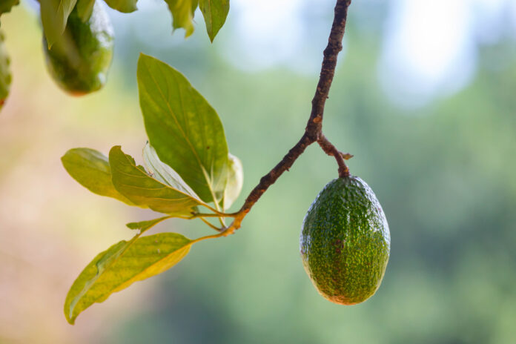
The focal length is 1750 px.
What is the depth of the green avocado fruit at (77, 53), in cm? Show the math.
Edge pixels: (75, 8), (75, 95)
Actual size ≈ 7.0 cm
Size in pixels = 95 - 8 = 87 px
Depth = focal length * actual size / size in pixels = 1750 * 7.0 / 87 = 140.8 cm
